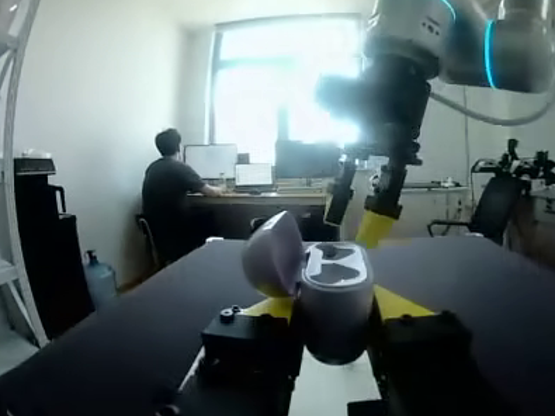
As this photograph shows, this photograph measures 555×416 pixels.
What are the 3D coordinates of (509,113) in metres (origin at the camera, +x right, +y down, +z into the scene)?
(2.178, -0.875, 2.067)

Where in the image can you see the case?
[335,298]

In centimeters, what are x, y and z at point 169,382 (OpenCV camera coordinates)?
(-10.1, 15.2, 21.3)

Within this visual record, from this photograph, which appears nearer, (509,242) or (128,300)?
(128,300)

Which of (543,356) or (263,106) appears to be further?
(263,106)

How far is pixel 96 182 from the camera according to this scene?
1924mm

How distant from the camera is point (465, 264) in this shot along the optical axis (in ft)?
1.437

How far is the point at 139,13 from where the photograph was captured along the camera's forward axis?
6.767 ft

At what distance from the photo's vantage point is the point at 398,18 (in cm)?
23.2

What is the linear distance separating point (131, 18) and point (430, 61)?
2.726 metres

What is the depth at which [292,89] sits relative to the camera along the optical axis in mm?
2831

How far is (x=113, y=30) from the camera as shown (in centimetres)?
181.7

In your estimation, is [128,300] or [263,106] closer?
[128,300]

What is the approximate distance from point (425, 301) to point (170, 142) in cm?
202.2

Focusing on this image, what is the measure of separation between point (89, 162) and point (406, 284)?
85.97 inches

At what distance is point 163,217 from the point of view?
1966 millimetres

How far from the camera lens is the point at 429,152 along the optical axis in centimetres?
254.6

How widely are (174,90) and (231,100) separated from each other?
63.6cm
